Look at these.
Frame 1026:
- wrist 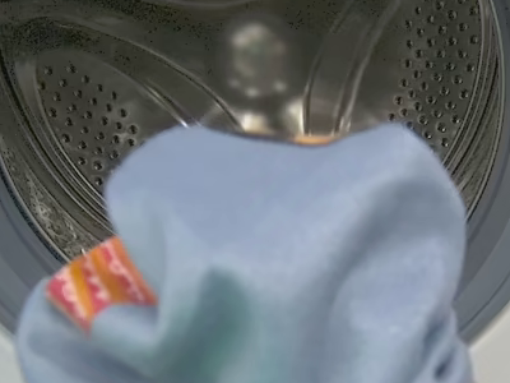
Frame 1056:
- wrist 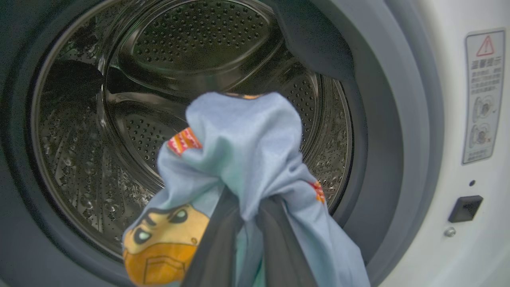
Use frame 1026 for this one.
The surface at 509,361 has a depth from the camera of 0.342 m.
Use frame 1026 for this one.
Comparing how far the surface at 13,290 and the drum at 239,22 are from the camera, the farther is the drum at 239,22.
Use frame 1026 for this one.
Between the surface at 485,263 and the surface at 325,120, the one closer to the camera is the surface at 485,263.
